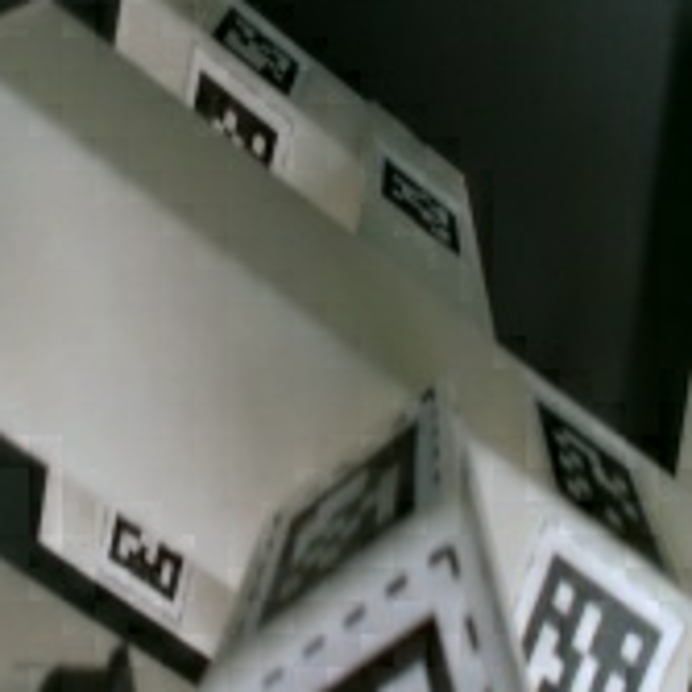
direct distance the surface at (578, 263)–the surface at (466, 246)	5.7 centimetres
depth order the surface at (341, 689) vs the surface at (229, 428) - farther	The surface at (229, 428)
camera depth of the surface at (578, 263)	19.3 centimetres
